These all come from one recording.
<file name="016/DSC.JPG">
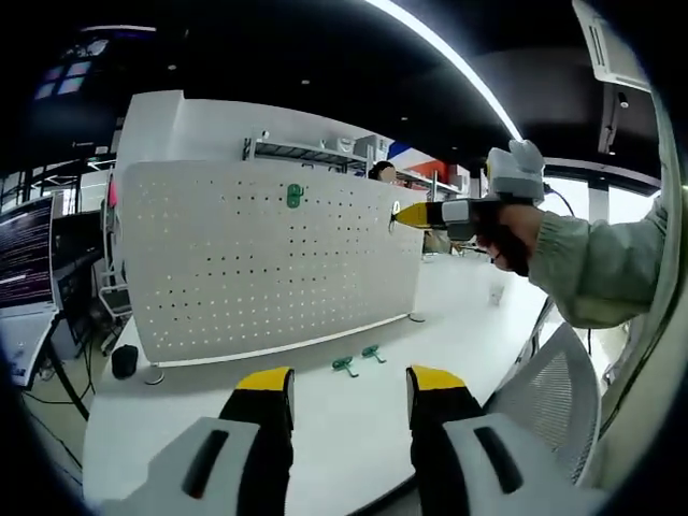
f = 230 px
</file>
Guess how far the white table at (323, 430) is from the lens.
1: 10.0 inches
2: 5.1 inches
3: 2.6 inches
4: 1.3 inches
1
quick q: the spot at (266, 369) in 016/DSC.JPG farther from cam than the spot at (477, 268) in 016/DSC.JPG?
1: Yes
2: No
2
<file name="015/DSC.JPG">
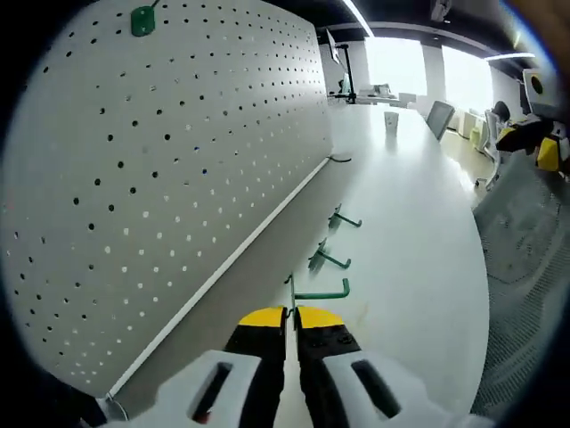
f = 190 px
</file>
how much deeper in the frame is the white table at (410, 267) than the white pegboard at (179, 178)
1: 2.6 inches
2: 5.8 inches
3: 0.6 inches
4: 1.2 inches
4
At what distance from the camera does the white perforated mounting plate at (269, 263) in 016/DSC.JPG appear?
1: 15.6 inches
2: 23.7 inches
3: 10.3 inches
1
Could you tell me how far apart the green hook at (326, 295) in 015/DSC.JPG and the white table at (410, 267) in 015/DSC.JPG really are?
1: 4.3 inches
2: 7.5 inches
1
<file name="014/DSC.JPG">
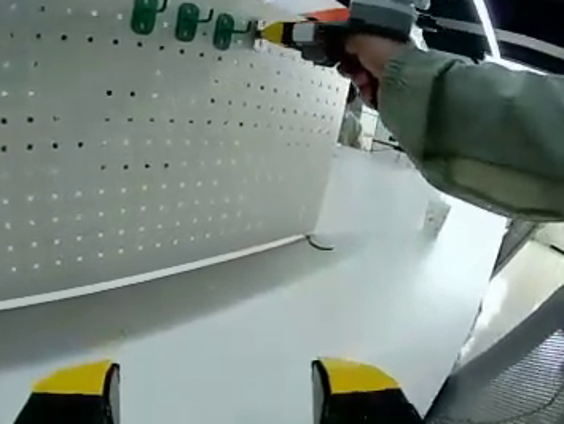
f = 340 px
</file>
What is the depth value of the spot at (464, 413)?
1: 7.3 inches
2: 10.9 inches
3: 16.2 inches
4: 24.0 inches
2
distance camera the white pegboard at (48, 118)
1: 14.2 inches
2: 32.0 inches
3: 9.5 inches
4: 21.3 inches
3
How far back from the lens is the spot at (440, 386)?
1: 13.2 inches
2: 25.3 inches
1
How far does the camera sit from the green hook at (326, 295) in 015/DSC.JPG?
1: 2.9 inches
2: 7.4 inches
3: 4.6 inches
2
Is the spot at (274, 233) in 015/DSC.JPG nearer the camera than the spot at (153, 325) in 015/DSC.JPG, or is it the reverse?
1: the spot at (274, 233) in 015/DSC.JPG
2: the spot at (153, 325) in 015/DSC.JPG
2
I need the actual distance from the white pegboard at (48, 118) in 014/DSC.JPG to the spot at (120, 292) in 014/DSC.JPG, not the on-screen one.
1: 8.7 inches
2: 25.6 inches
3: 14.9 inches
1
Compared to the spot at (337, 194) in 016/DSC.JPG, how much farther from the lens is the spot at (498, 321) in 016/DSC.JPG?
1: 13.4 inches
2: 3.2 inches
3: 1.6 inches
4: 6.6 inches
4
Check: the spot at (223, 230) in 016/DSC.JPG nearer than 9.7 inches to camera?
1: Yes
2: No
2
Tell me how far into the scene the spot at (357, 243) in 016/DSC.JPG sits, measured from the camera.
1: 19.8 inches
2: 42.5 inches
1
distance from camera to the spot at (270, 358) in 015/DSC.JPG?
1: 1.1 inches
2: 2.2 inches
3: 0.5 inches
2
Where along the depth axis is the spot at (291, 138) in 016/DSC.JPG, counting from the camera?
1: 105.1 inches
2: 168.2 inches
1
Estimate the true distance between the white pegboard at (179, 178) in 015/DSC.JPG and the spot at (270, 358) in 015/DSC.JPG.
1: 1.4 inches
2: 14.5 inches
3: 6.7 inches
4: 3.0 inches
3
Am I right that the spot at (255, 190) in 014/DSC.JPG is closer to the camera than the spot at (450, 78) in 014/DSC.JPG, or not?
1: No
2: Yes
1
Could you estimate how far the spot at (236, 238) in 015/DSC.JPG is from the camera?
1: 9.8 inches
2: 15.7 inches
1
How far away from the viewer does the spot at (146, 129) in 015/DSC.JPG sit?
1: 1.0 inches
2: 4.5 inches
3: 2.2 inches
2
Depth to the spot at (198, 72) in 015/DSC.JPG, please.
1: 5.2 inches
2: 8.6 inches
1
